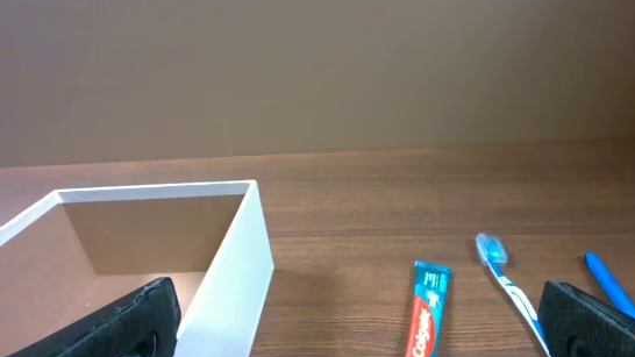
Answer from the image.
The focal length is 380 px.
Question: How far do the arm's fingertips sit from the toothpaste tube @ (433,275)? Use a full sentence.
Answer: From the end effector fingertips to the toothpaste tube it is 26.9 cm.

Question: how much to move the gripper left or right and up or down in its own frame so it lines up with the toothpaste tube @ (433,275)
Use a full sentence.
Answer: The sideways and vertical offset from the gripper's axis to the toothpaste tube @ (433,275) is 5.8 cm to the right and 17.0 cm down.

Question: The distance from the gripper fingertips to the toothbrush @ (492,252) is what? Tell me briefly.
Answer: Distance from the fingertips to the toothbrush @ (492,252): 30.9 cm.

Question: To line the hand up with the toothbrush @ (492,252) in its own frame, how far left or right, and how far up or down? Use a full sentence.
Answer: Aligning the claw with the toothbrush @ (492,252) in the gripper's frame takes 12.1 cm to the right and 16.8 cm down.

